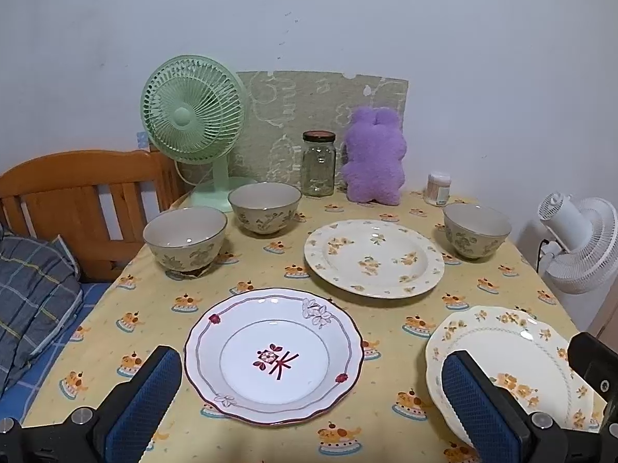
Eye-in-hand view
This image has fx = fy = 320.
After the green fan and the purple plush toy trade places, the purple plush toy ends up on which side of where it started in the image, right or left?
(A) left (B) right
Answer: A
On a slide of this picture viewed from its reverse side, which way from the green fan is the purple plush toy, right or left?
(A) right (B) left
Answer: B
